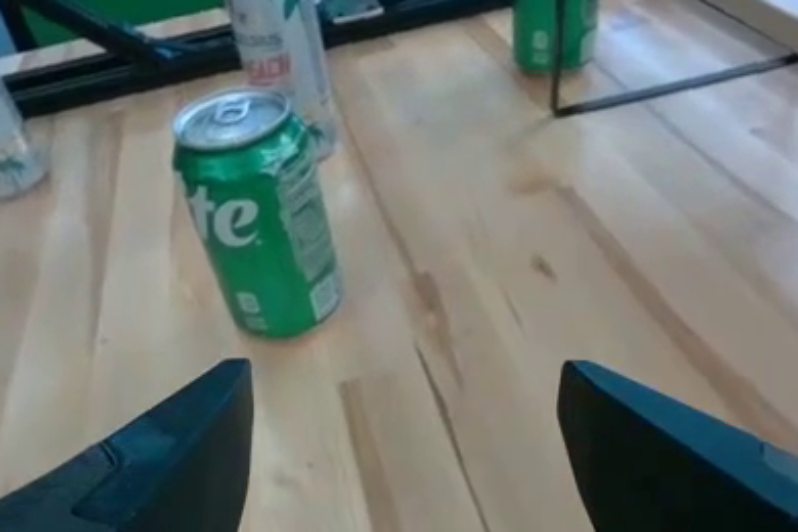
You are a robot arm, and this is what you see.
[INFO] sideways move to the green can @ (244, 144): 62 millimeters to the left
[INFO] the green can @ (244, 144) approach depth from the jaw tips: 194 millimeters
